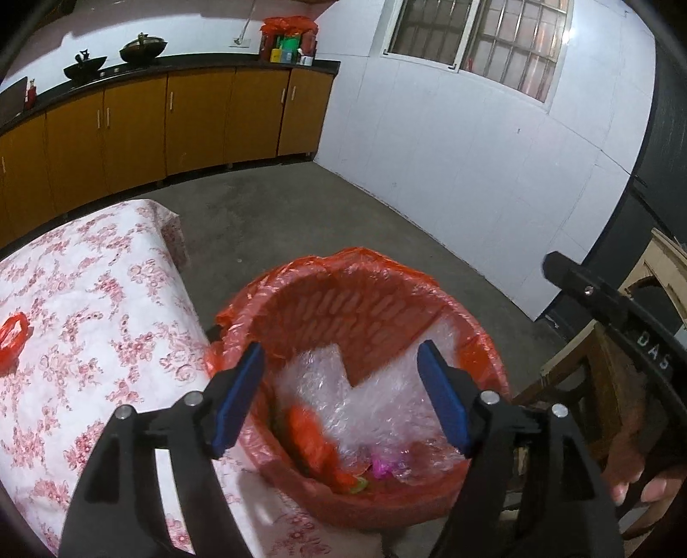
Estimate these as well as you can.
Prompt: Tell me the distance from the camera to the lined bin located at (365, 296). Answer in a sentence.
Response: Measured from the camera, the lined bin located at (365, 296) is 33.6 centimeters away.

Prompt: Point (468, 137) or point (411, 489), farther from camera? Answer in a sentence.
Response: Between point (468, 137) and point (411, 489), the object deeper in the scene is point (468, 137).

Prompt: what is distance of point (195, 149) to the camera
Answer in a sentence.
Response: The range from the camera to point (195, 149) is 127.1 centimeters.

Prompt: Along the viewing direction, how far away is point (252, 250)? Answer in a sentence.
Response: Point (252, 250) has a depth from the camera of 106.0 centimeters.

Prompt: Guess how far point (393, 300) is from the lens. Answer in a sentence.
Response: Judging by eye, point (393, 300) is 33.8 centimeters from the camera.

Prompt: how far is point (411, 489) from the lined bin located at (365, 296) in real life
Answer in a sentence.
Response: As the crow flies, the lined bin located at (365, 296) to point (411, 489) is 23.3 centimeters.

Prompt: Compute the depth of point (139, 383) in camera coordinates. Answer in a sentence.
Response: The distance between the lens and point (139, 383) is 15.1 centimeters.

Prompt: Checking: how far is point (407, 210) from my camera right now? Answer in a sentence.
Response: The estimated depth of point (407, 210) from the camera is 155.1 centimeters.

